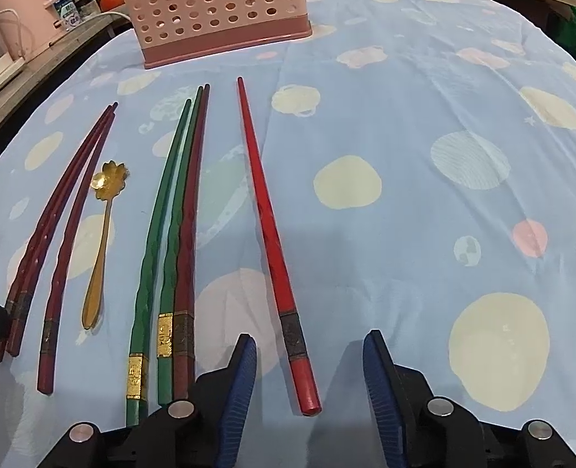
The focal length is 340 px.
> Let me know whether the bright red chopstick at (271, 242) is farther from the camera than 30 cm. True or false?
false
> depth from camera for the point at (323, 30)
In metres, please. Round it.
roughly 0.31 m
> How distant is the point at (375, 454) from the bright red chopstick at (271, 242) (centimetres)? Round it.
roughly 10 cm
